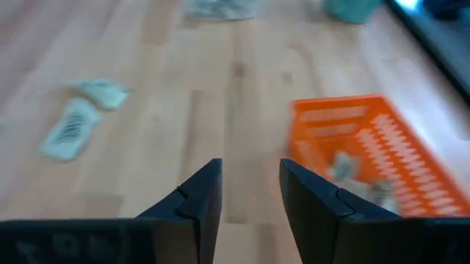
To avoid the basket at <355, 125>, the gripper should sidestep left.
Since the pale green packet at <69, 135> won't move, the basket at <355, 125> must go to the left in the image to meet it.
